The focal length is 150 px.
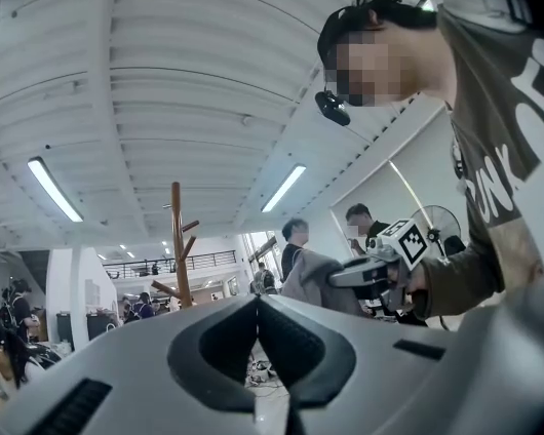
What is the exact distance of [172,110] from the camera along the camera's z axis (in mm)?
1117

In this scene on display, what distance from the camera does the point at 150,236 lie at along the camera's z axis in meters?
2.56

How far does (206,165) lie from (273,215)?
2418 millimetres

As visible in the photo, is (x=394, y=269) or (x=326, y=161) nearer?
(x=394, y=269)

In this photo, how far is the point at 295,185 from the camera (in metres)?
3.07

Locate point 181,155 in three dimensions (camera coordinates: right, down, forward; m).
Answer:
(-1.071, -0.757, 1.594)

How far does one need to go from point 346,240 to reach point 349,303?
3.63 meters

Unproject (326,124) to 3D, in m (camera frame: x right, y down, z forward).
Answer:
(0.779, -1.279, 1.933)

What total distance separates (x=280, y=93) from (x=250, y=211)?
7.828 ft

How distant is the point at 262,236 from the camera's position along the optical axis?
4658 millimetres

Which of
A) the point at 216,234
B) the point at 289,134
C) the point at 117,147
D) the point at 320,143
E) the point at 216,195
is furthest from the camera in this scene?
the point at 216,234

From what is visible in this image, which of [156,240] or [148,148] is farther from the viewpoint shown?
[156,240]

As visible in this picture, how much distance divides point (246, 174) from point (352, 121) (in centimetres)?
180.9

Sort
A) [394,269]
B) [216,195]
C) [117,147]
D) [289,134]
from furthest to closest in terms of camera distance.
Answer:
[216,195]
[289,134]
[117,147]
[394,269]

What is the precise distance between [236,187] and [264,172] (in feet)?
1.76

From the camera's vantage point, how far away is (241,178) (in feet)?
7.76

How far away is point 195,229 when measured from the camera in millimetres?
3142

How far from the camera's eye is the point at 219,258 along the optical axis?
15.153ft

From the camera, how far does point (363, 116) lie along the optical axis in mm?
1954

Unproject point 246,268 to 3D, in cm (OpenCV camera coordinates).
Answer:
(-76.3, 158.2, 460.5)

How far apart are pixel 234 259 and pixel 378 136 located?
486.5 centimetres

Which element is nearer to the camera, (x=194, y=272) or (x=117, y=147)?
(x=117, y=147)

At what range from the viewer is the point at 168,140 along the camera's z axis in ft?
4.45
